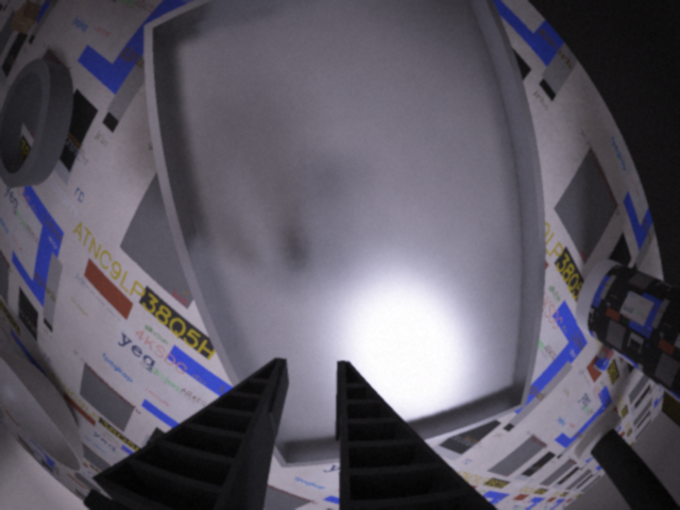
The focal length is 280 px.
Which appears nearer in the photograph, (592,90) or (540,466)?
(592,90)

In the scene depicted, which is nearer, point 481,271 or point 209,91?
point 209,91

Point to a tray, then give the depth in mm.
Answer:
[355, 202], 133 mm

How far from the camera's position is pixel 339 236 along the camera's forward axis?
0.450 ft

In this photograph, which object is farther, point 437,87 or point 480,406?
point 480,406

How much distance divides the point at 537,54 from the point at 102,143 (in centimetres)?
28.3

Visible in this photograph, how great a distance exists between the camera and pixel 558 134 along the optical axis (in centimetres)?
12.9

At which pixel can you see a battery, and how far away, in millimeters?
(604, 359), 169 millimeters

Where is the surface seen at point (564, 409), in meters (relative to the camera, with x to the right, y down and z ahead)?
(0.239, 0.164, 0.195)

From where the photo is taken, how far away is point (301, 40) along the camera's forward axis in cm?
11.1

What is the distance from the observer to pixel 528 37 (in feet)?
0.367

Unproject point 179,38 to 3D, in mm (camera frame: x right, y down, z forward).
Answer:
(-91, -122, 105)

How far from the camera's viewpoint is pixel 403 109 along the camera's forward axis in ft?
0.402

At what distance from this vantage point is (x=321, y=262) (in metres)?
0.140

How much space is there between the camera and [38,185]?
0.119m

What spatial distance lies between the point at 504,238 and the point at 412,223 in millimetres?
58

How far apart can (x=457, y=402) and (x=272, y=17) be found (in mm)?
269

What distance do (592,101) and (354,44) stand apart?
0.179m

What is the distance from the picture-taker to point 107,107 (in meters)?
0.113
